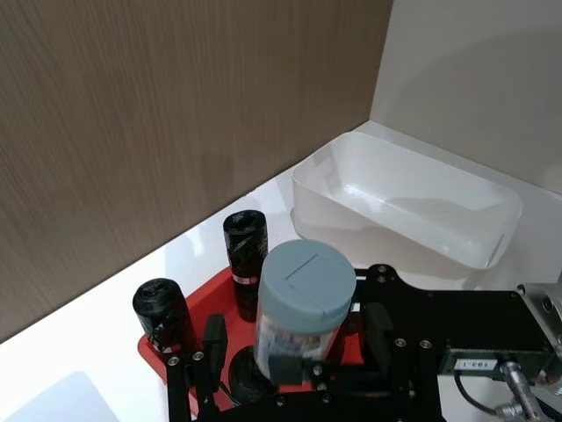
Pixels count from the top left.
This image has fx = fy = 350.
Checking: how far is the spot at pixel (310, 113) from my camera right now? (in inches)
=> 27.6 in.
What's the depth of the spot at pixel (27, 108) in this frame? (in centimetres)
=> I'd estimate 34.3 cm.
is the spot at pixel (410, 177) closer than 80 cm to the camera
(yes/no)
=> yes
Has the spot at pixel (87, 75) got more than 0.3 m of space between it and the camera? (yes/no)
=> yes
